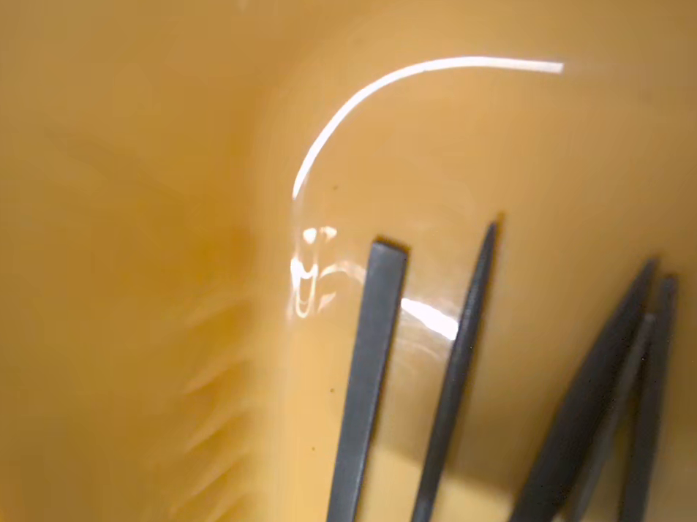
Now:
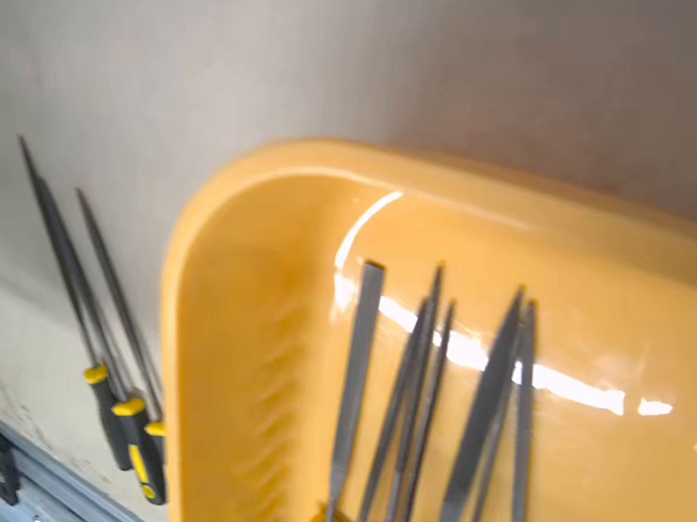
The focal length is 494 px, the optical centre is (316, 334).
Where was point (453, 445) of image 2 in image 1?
[495, 508]
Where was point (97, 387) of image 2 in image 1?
hidden
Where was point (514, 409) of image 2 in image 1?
[606, 454]
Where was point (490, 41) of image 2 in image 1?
out of view
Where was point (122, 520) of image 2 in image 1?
out of view
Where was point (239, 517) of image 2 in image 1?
out of view
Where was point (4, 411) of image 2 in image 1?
out of view
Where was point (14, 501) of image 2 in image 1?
out of view
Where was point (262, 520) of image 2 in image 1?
out of view
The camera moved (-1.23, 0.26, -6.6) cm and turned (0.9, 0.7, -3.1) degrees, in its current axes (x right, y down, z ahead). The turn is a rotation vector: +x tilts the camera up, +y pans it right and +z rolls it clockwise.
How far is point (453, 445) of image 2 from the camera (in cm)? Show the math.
In image 1: (495, 508)
Lens distortion: small, but non-square pixels can throw off triangulation
Estimated depth ≈ 17.3 cm
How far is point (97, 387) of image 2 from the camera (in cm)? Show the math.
In image 1: hidden, so can't triangulate
Estimated depth ≈ 27.7 cm
